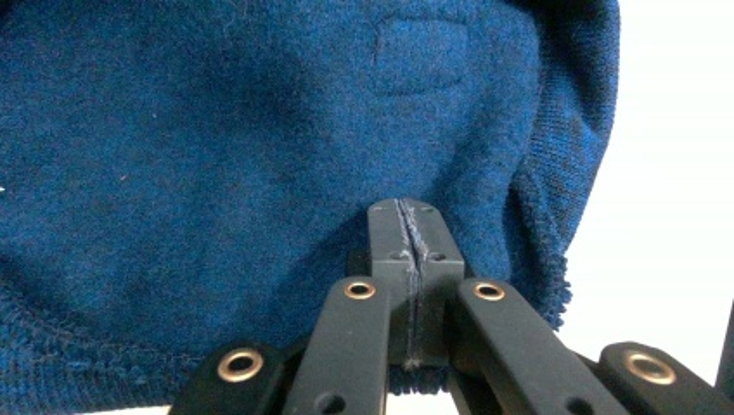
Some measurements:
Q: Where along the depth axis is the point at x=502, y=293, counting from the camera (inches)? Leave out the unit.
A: 2.9
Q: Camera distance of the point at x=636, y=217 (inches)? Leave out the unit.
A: 5.4
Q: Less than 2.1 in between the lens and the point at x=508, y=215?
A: no
